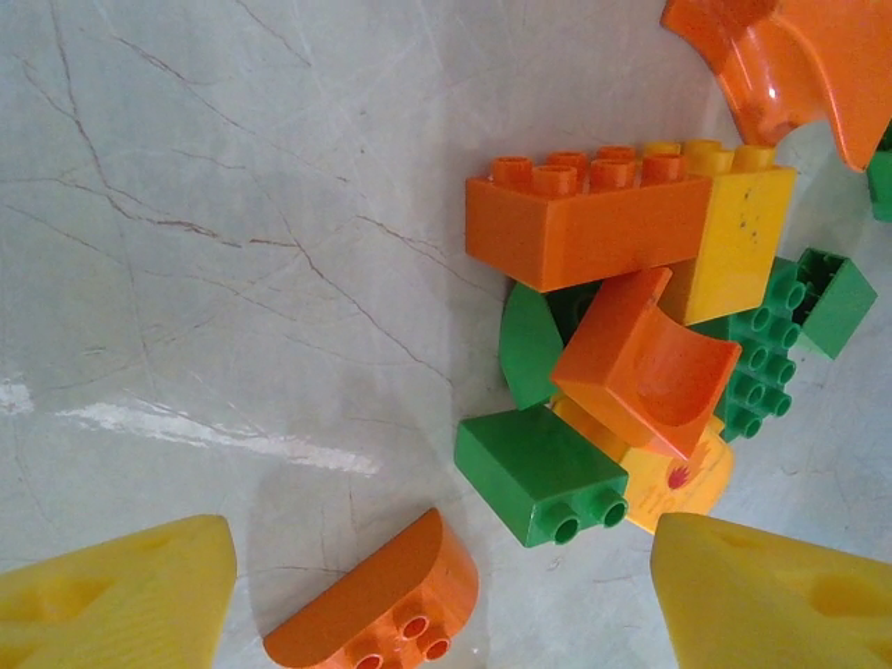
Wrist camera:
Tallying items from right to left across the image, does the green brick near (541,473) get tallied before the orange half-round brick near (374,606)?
Yes
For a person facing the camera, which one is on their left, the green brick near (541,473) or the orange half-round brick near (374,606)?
The green brick
